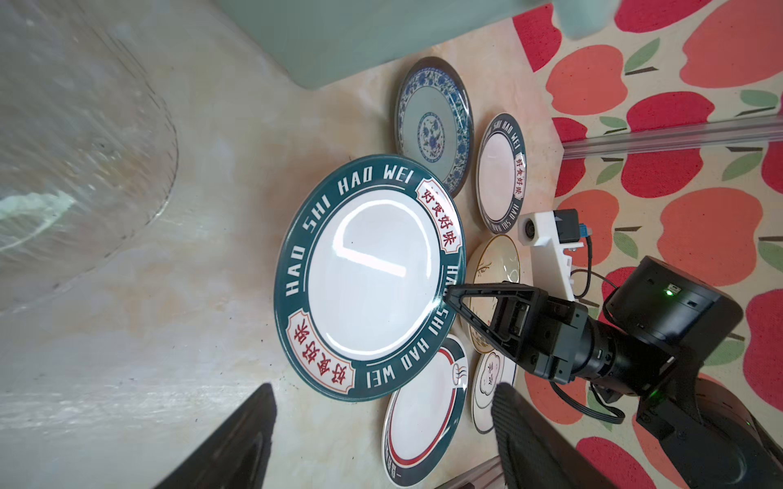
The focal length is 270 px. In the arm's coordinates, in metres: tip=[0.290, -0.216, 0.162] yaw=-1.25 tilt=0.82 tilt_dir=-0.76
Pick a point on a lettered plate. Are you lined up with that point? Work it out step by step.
Lettered plate: at (371, 260)
Spot straight below the gripper: (270, 317)
Error right in the picture ≈ 0.081 m
Error up in the picture ≈ 0.022 m
Picture right, in the arm's axes = (cos(yaw), sin(yaw)) = (cos(-1.25), sin(-1.25)) = (0.315, -0.949)
Picture up, in the arm's axes = (-sin(yaw), cos(yaw)) = (0.949, 0.315)
Move = error right * picture right + error up * picture up = 0.081 * (0.315, -0.949) + 0.022 * (0.949, 0.315) = (0.046, -0.070) m
Target = tip + move = (0.290, -0.216) + (0.046, -0.070) = (0.336, -0.286) m
Distance to move = sqrt(0.046^2 + (-0.070)^2) = 0.084 m
Lined up (within 0.02 m)? 0.084 >= 0.02, so no
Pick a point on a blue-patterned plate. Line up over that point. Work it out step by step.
Blue-patterned plate: at (433, 116)
Spot straight below the gripper: (270, 317)
Error right in the picture ≈ 0.220 m
Error up in the picture ≈ 0.162 m
Picture right, in the arm's axes = (cos(yaw), sin(yaw)) = (cos(-1.25), sin(-1.25)) = (0.315, -0.949)
Picture up, in the arm's axes = (-sin(yaw), cos(yaw)) = (0.949, 0.315)
Move = error right * picture right + error up * picture up = 0.220 * (0.315, -0.949) + 0.162 * (0.949, 0.315) = (0.223, -0.158) m
Target = tip + move = (0.290, -0.216) + (0.223, -0.158) = (0.513, -0.374) m
Distance to move = sqrt(0.223^2 + (-0.158)^2) = 0.273 m
Lined up before the move (within 0.02 m)? 0.273 >= 0.02, so no
